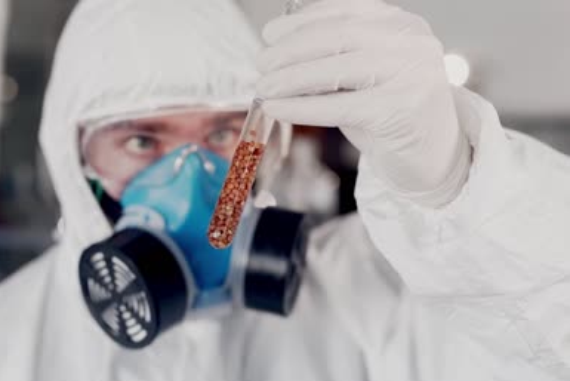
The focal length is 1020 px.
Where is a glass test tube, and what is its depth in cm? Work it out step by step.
Location: (239, 177)
Edge pixels: (216, 248), (261, 100)
Size in the image = √((261 - 216)² + (248 - 100)²) = 155 px
Actual size ≈ 9.1 cm
Depth = focal length × actual size / size in the image = 1020 × 9.1 / 155 = 59.9 cm
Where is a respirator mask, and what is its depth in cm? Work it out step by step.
Location: (182, 254)
Edge pixels: (82, 277), (307, 227)
Size in the image = √((307 - 82)² + (277 - 227)²) = 230 px
Actual size ≈ 16.6 cm
Depth = focal length × actual size / size in the image = 1020 × 16.6 / 230 = 73.6 cm
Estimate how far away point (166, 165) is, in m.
0.754
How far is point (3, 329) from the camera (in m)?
0.746
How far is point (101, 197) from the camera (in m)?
0.784
